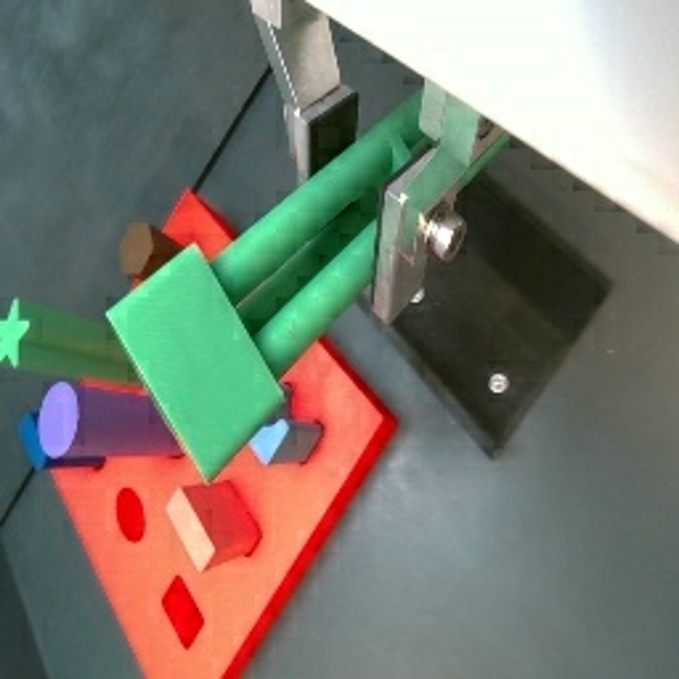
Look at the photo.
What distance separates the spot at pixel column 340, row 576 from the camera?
About 31.5 centimeters
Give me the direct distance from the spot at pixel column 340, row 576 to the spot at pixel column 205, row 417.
About 24.3 centimeters
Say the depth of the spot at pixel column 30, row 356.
About 26.5 centimeters
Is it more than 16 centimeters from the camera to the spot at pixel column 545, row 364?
Yes
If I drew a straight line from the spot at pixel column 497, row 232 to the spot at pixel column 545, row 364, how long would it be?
About 7.4 centimeters
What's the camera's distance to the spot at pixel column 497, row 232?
About 28.4 centimeters
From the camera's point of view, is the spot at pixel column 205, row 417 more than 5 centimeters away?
Yes
